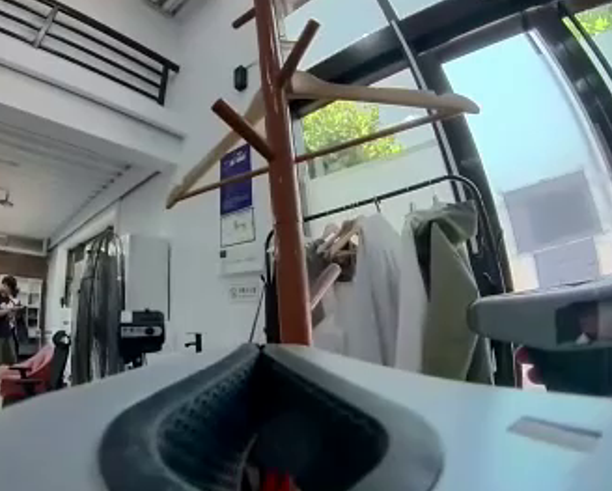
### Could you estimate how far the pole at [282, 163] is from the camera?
about 29.7cm

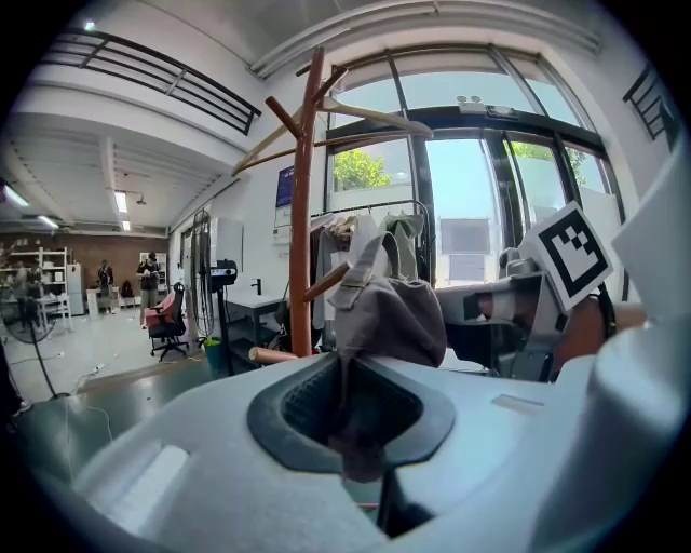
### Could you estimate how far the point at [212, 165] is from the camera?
about 140.7cm

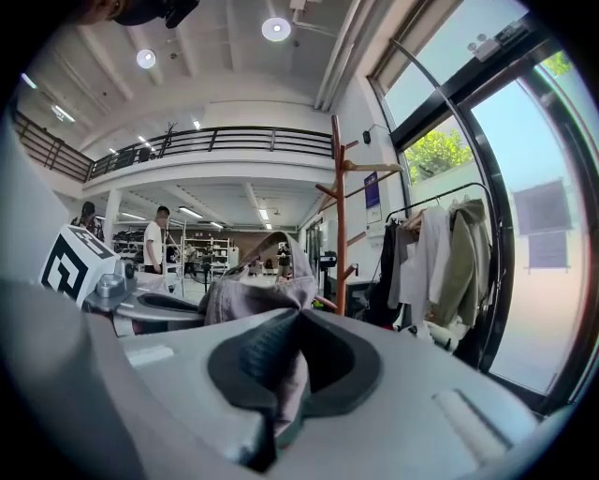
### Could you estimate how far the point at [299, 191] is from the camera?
about 334.6cm

